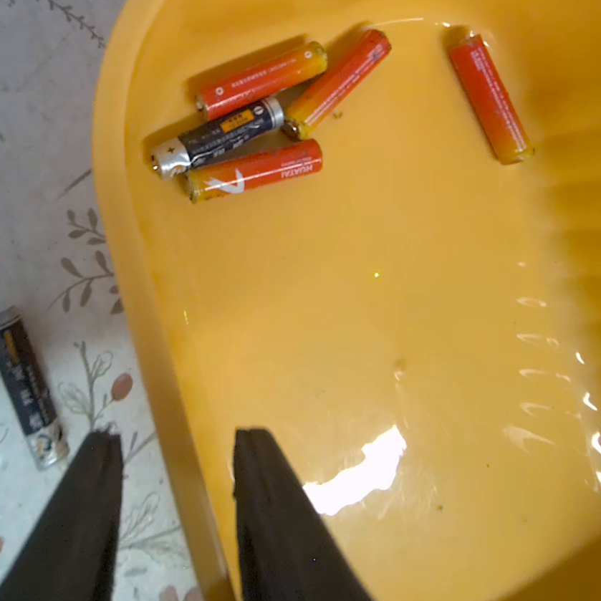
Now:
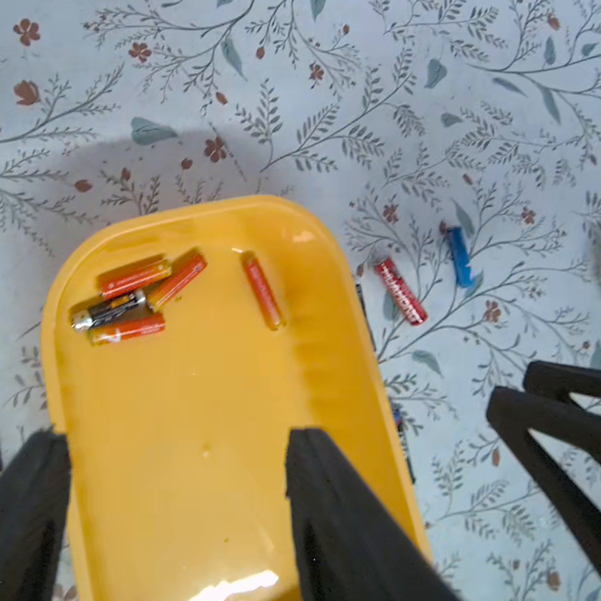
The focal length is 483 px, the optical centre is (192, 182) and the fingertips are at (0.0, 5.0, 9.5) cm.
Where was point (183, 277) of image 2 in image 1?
[348, 74]
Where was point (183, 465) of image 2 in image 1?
[363, 392]
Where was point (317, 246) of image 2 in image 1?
out of view
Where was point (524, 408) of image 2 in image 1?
out of view
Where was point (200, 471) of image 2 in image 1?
[393, 400]
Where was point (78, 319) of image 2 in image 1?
[164, 156]
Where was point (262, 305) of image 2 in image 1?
[486, 121]
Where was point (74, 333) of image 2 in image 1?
[158, 180]
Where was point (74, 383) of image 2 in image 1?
[168, 267]
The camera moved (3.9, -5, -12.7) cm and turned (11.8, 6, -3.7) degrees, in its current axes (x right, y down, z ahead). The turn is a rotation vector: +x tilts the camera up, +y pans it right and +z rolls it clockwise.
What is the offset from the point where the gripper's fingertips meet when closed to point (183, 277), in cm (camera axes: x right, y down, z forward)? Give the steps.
Match in image 1: (348, 74)
Lens distortion: small
Corrected for the turn = (348, 74) rotated by (-11.8, -6, 3.7) degrees = (294, 185)
Shift in x = 294 − 183 = 111 px
Pixels from centre = 294 − 192 = 102 px
Depth = (focal length × move right − pixels from centre × move ahead) ÷ shift = (483 × 3.9 − 102 × (-12.7)) ÷ 111 = (1883.7 − (-1295.4)) ÷ 111 = 3179.1 ÷ 111 = 28.6 cm
Right of the camera ≈ -0.5 cm
Down from the camera ≈ 5.3 cm
From the fingertips = (right, down, depth) − fingertips = (-0.5, 5.3, 28.6) − (0.0, 5.0, 9.5) = (-0.5, 0.3, 19.1) cm
Would the fingertips close on that exact spot? no
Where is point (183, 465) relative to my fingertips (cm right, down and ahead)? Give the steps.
Match in image 1: (363, 392)
Lens distortion: small
Corrected for the turn = (363, 392) rotated by (-11.8, -6, 3.7) degrees = (307, 525)
Shift in x = 307 − 183 = 124 px
Pixels from centre = 307 − 192 = 115 px
Depth = (focal length × move right − pixels from centre × move ahead) ÷ shift = (483 × 3.9 − 115 × (-12.7)) ÷ 124 = (1883.7 − (-1460.5)) ÷ 124 = 3344.2 ÷ 124 = 27.0 cm
Right of the camera ≈ -0.5 cm
Down from the camera ≈ 14.9 cm
From the fingertips = (right, down, depth) − fingertips = (-0.5, 14.9, 27.0) − (0.0, 5.0, 9.5) = (-0.5, 9.9, 17.5) cm
Would the fingertips close on that exact spot? no
